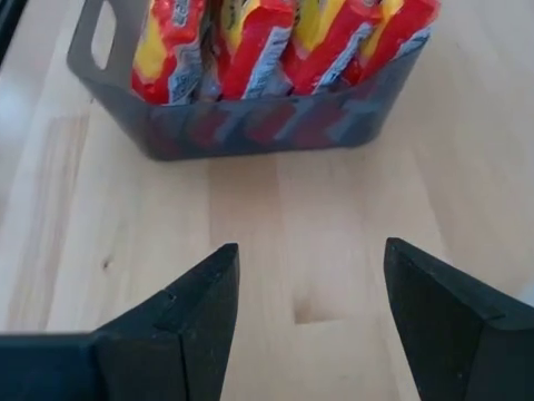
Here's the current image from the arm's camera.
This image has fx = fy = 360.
How far must the end effector move forward until its tips are level with the packet near column 167, row 67? [centimetres]
Approximately 10.2 cm

How much should the hand move up or down, in its own frame, to line up with the packet near column 167, row 67? [centimetres]
Up by 5.5 cm

